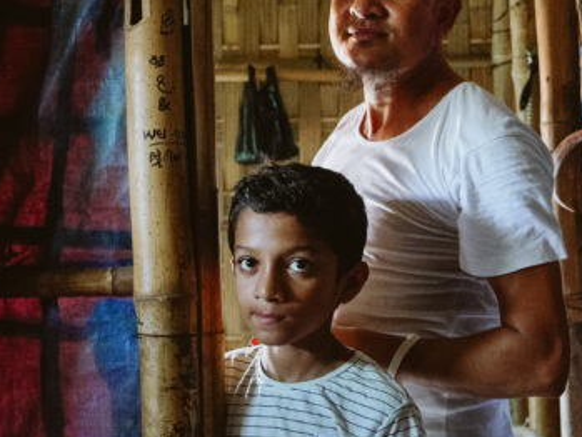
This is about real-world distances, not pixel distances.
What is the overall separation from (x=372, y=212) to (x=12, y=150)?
0.95 m

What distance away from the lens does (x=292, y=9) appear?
700 centimetres

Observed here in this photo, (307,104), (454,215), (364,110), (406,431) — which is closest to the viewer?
(406,431)

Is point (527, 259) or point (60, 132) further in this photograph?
point (60, 132)

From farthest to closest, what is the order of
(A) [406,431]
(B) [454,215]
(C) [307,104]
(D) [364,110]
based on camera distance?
(C) [307,104] → (D) [364,110] → (B) [454,215] → (A) [406,431]

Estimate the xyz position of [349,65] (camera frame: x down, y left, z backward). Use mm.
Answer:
(-382, -147, -1981)

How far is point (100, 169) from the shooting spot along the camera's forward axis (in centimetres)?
213

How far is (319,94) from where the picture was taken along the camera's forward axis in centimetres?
700

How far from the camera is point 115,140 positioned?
2.12 meters

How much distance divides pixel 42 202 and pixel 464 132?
3.63ft

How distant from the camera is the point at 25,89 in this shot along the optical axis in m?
2.16

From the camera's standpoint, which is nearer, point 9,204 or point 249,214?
point 249,214

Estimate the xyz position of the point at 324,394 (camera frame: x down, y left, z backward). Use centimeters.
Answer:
(36, -7, -163)

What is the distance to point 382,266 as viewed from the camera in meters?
1.92

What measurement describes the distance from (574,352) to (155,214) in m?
2.25

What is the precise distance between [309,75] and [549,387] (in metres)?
5.47

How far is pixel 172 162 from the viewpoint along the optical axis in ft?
6.35

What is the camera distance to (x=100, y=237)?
2.13 meters

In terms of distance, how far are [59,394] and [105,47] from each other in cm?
90

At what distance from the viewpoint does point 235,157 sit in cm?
705

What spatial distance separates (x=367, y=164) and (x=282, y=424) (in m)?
0.66

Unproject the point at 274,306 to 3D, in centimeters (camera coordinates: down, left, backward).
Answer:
(17, 3, -159)
